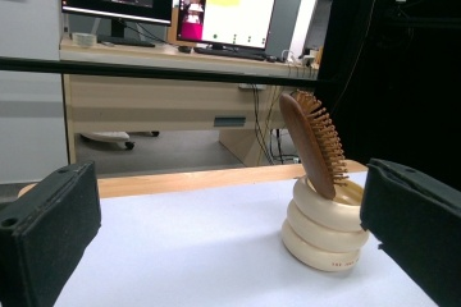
<question>Is the gripper opening of 8.3 cm wide enough to fit around the wooden hairbrush?</question>
<answer>yes</answer>
<question>Which way does the wooden hairbrush have to go in the picture to reach the cream ribbed container @ 324,236? Up or down?</question>
<answer>down</answer>
<question>To get to the monitor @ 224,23, does the wooden hairbrush need to travel up or down in the frame?</question>
<answer>up</answer>
<question>Which way should someone move the cream ribbed container @ 324,236 so it appears centred left-to-right in the photo, with the camera unchanged?</question>
<answer>left</answer>
<question>Does the monitor have to move farther from or closer to the camera to get to the wooden hairbrush?</question>
<answer>closer</answer>
<question>quick depth q: does the monitor need to go farther from the cam or closer to the cam to get to the cream ribbed container @ 324,236?</question>
<answer>closer</answer>
